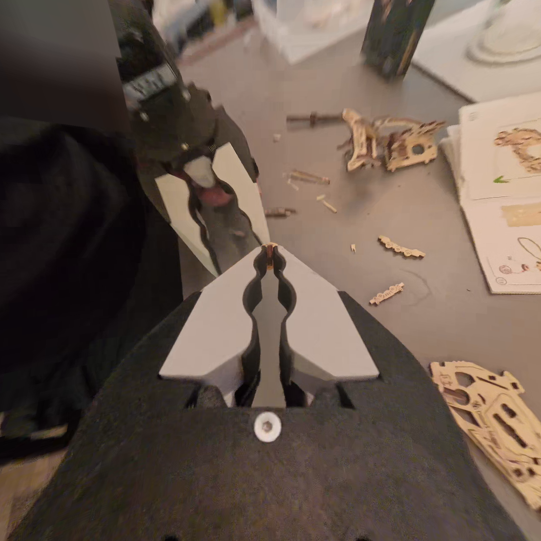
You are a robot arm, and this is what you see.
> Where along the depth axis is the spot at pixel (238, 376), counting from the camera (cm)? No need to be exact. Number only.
7
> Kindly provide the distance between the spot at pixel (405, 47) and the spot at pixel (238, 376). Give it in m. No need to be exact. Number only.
0.41
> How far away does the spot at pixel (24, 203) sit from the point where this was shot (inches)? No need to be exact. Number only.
8
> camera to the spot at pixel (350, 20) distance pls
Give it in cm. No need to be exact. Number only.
38
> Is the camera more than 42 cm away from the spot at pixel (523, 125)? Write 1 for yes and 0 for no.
0
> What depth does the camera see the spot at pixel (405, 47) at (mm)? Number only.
278
